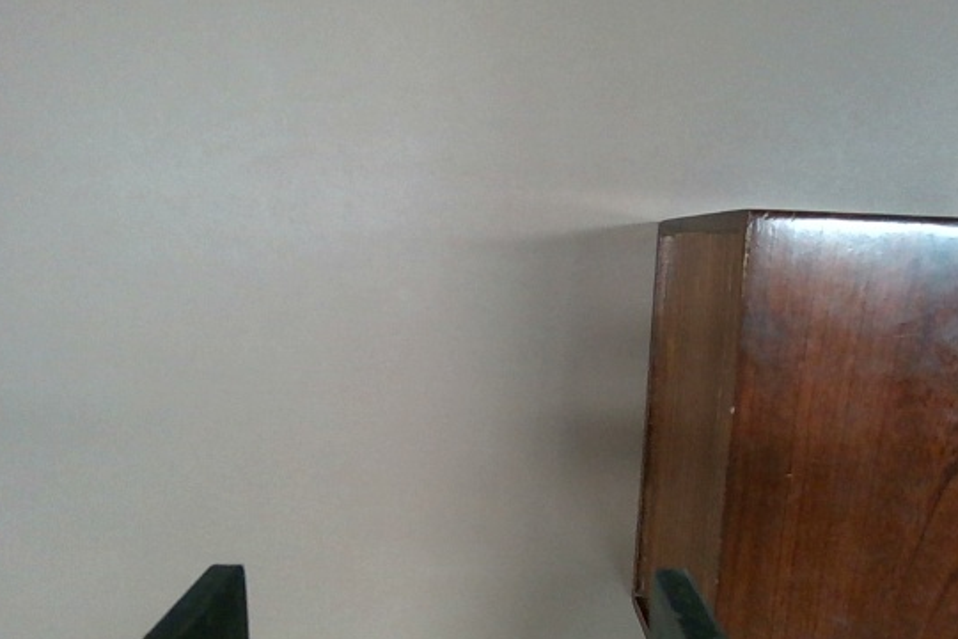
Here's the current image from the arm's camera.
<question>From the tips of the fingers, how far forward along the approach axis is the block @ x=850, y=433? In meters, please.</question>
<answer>0.233 meters.</answer>
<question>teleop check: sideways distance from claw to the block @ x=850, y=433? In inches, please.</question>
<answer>Right by 8.6 inches.</answer>
